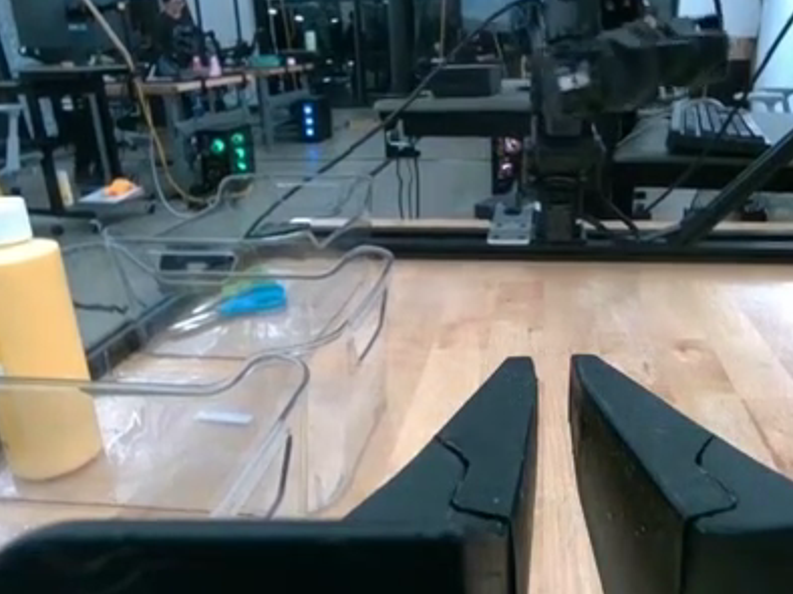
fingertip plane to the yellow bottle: 23.7cm.
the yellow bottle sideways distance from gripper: Left by 27.4cm.
